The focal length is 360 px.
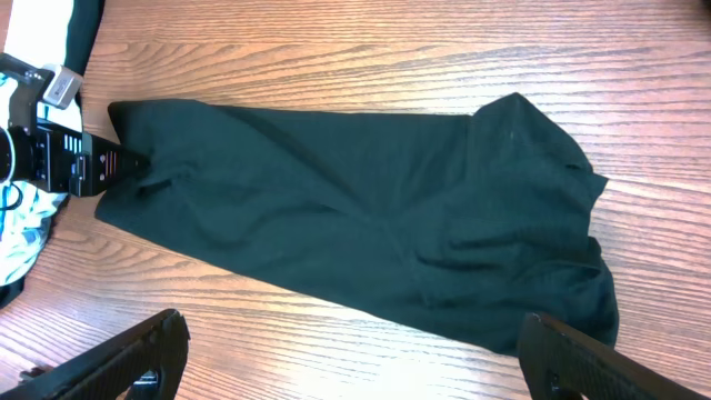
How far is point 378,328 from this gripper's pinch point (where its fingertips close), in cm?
30.0

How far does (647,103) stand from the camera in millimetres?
317

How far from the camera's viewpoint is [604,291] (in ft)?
0.98

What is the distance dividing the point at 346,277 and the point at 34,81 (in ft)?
1.24

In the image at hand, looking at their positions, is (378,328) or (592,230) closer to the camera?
(592,230)

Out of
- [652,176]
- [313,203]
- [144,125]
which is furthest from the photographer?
[144,125]

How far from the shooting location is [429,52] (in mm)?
382

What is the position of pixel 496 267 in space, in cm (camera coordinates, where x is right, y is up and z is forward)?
(13.3, -6.4, 33.3)

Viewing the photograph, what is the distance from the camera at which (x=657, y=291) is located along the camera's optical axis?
30.5 centimetres

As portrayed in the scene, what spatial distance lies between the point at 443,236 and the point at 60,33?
2.048ft

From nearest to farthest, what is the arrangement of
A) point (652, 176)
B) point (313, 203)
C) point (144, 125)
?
point (652, 176) < point (313, 203) < point (144, 125)

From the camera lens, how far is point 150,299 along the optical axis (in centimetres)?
47.2

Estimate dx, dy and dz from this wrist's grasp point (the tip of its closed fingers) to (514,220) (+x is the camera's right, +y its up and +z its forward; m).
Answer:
(0.151, 0.014, 0.238)

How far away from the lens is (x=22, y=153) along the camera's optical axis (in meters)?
0.35

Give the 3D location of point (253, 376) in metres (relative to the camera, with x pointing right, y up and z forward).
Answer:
(-0.114, -0.207, 0.417)

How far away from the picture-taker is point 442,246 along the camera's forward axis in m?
0.36

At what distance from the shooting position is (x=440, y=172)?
0.37 m

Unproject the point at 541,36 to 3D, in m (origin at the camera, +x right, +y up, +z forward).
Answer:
(0.185, 0.158, 0.348)

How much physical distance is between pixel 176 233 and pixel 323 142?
0.23 meters

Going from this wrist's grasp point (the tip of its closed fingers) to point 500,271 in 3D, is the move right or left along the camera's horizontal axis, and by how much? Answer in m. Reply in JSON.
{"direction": "right", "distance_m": 0.137}

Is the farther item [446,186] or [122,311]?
[122,311]

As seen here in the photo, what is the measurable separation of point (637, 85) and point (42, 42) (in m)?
0.78

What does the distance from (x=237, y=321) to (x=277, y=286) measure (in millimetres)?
69

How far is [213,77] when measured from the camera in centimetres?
46.8

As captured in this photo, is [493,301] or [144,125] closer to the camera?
[493,301]

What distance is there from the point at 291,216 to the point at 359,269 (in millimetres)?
99

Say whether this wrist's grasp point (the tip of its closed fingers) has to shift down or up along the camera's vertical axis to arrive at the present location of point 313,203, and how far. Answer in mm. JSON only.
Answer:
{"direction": "up", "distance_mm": 28}
